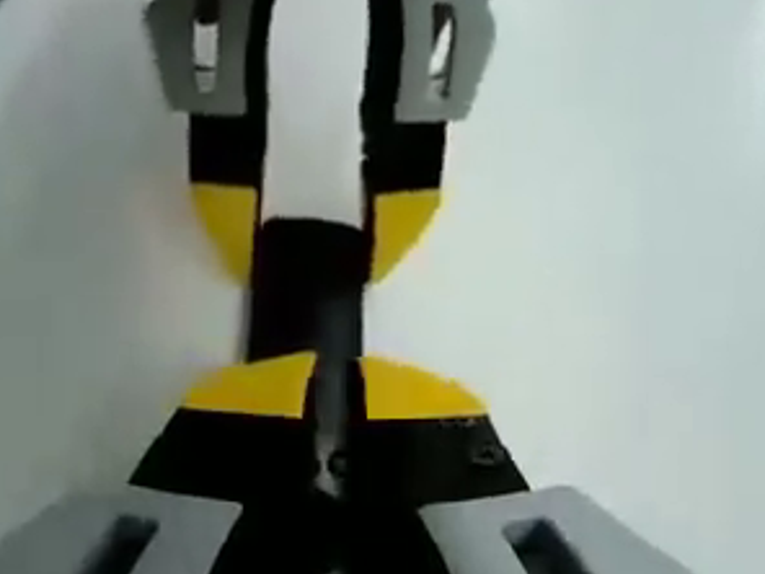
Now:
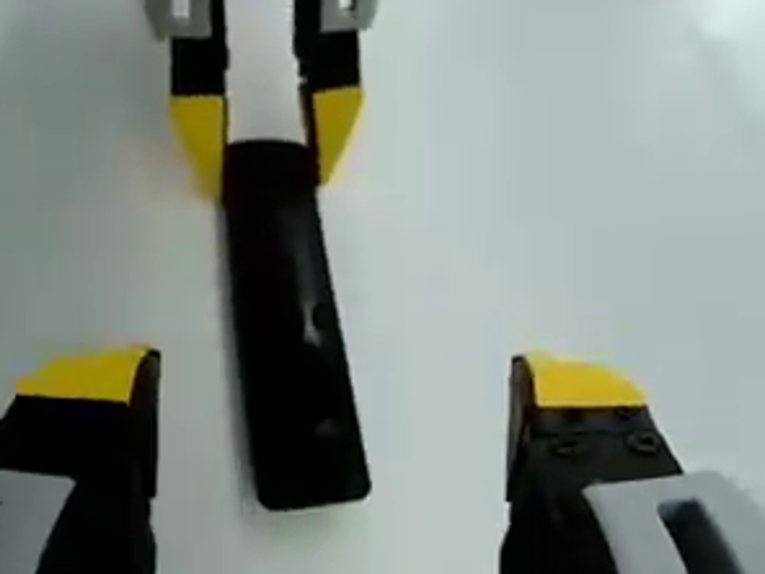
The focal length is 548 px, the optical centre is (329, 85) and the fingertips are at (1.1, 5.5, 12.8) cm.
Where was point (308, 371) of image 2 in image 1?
[315, 509]
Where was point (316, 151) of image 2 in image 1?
[372, 242]
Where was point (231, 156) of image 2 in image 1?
[264, 240]
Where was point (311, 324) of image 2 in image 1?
[327, 472]
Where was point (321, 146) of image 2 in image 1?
[378, 242]
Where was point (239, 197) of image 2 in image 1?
[268, 286]
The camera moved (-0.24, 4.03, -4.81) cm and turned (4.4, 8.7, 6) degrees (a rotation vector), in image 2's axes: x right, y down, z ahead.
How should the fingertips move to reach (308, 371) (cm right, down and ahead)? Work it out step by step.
Match in image 1: (315, 509)
Lens distortion: too large to triangulate
Depth ~ 16.5 cm
Right of the camera ~ -0.7 cm
Down from the camera ~ 9.5 cm
From the fingertips = (right, down, depth) - fingertips = (-0.7, 9.5, 16.5) - (1.1, 5.5, 12.8) = (-1.8, 4.0, 3.7) cm
Is that point where the fingertips would close? no
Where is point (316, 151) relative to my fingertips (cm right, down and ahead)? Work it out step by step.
Match in image 1: (372, 242)
Lens distortion: small
With the camera's turn undone = (372, 242) rotated by (-4.4, -8.7, -6) degrees = (308, 287)
Parallax in y = 287 - 151 = 136 px
Pixels from centre = 287 - 85 = 202 px
Depth = (focal length * move down - pixels from centre * move ahead) / parallax = (548 * 4.03 - 202 * (-4.81)) / 136 = (2208.44 - (-971.62)) / 136 = 3180.06 / 136 = 23.4 cm
Right of the camera = (x - centre x) * depth / focal length = (316 - 329) * 23.4 / 548 = -0.6 cm
Down from the camera = (y - centre y) * depth / focal length = (151 - 85) * 23.4 / 548 = 2.8 cm
From the fingertips = (right, down, depth) - fingertips = (-0.6, 2.8, 23.4) - (1.1, 5.5, 12.8) = (-1.7, -2.7, 10.6) cm
Is that point where the fingertips would close? no
